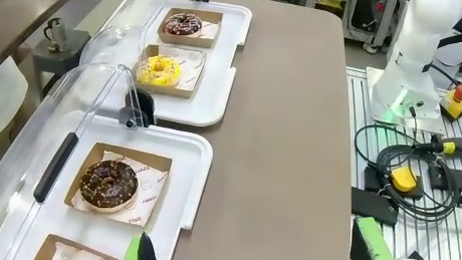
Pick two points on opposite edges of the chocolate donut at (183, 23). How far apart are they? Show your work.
True span ≈ 8.5 cm
Opposite edges: (166, 24), (201, 24)
Apparent span = 201 - 166 = 35 px
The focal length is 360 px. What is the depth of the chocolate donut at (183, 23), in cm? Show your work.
Distance from the camera = focal length × true span / apparent span = 360 × 8.5 / 35 = 87.4 cm
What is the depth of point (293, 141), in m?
0.68
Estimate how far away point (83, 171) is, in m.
0.58
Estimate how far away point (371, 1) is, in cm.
252.2
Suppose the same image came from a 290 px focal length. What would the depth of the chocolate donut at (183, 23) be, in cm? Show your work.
Distance from the camera = focal length × true span / apparent span = 290 × 8.5 / 35 = 70.4 cm
